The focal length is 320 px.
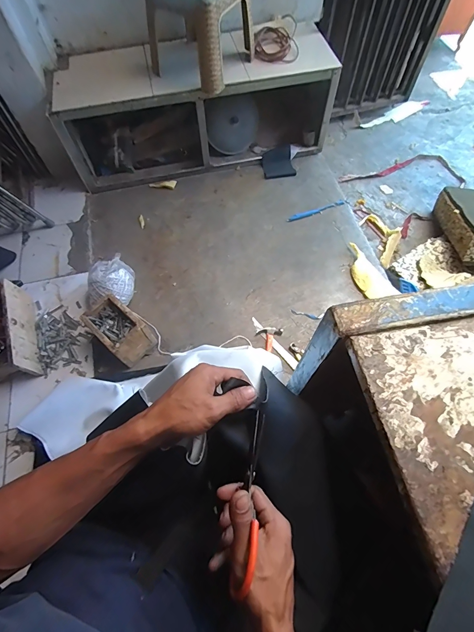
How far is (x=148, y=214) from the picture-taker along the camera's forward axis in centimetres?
147.5

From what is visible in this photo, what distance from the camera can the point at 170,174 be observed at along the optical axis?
61.40 inches

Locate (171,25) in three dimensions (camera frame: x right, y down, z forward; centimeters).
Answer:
(-26.2, -115.6, 128.7)

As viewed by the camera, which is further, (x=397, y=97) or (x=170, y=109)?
(x=397, y=97)

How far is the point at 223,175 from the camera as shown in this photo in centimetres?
156.5

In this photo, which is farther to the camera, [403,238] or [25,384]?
[403,238]

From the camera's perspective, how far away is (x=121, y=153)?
1.48 meters

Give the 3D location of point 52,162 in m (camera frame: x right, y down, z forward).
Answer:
(-0.814, -0.678, 1.425)

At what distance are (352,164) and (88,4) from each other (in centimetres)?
140.8

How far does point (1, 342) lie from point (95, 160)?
87.7 cm

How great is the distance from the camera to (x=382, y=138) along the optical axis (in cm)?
189.4

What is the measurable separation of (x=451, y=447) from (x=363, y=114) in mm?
2135

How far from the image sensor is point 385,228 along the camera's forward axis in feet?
5.20

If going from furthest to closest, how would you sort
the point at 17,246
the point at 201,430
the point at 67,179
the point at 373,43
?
the point at 373,43 > the point at 67,179 > the point at 17,246 > the point at 201,430

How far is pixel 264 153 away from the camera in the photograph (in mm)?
1609

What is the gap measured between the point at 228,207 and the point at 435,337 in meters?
1.20

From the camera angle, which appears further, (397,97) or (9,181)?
(397,97)

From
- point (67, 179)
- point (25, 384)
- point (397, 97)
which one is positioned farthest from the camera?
point (397, 97)

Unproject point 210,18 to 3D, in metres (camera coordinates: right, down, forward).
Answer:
(-0.086, -0.986, 1.070)

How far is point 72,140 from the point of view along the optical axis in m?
1.34

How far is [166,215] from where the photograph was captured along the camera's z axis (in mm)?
1475

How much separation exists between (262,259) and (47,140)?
102.0 centimetres

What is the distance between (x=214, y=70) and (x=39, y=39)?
704 millimetres
